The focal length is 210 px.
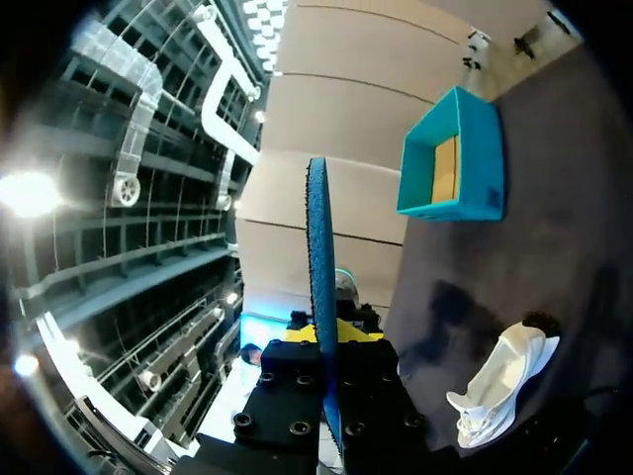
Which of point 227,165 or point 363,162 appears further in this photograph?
point 227,165

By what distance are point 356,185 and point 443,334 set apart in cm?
149.0

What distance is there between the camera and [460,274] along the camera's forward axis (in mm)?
478

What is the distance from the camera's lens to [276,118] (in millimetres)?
1627

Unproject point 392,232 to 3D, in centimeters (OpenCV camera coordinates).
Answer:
(51.6, -9.6, 168.5)

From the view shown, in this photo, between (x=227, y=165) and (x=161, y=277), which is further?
(x=227, y=165)

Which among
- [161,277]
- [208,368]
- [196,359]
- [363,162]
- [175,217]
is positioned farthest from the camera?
[208,368]

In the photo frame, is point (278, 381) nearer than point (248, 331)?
Yes

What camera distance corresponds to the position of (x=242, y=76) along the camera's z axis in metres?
3.679

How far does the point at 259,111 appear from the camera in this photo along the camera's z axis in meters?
4.972

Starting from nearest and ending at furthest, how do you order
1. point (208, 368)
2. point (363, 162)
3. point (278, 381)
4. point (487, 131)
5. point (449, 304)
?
point (278, 381) → point (487, 131) → point (449, 304) → point (363, 162) → point (208, 368)

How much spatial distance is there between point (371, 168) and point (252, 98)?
5190mm

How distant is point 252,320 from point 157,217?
369.2 centimetres

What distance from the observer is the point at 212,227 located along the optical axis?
18.681 ft

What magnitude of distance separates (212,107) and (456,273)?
5037mm

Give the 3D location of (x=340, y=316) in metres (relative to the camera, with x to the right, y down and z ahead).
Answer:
(0.016, 0.111, 0.306)

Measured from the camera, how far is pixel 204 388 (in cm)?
467.6

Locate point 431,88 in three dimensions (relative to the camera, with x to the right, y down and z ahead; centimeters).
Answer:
(94.1, -143.9, 136.3)

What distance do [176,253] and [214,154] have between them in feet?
9.557

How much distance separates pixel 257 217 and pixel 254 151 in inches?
191.65

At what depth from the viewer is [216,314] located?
5509mm

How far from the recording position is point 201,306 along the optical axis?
5.108 metres

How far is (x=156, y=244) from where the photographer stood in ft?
11.732
